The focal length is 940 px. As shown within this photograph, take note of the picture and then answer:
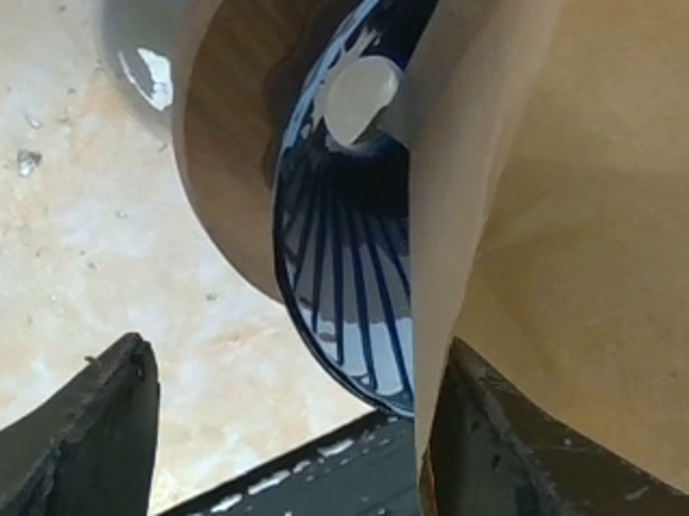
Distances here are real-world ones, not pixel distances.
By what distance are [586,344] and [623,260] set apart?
0.017 meters

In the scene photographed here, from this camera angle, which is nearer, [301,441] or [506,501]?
[506,501]

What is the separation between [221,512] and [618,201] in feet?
0.955

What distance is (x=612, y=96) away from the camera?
15.1 cm

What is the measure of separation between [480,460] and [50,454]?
4.7 centimetres

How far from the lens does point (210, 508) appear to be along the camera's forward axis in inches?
16.03

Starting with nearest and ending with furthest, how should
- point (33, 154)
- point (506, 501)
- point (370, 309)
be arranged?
point (506, 501) < point (370, 309) < point (33, 154)

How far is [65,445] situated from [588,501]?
2.02 inches

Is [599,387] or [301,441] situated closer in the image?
[599,387]

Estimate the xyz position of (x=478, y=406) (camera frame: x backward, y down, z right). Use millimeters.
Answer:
(-113, 18, 16)

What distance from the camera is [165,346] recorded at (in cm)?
37.0

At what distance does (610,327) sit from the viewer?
0.573ft

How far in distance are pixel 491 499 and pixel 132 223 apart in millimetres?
266

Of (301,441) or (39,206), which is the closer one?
(39,206)

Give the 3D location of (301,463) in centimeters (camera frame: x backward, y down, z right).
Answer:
(-41.8, 9.1, -2.0)

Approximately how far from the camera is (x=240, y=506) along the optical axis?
1.354ft

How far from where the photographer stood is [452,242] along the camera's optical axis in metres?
0.136

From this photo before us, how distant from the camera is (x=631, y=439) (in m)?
0.175

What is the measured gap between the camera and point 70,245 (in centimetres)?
34.0

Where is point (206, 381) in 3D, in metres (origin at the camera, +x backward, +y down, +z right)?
(-0.383, 0.051, -0.057)

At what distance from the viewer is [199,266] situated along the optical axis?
0.363m

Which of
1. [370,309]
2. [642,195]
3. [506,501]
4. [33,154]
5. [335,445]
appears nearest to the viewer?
[506,501]
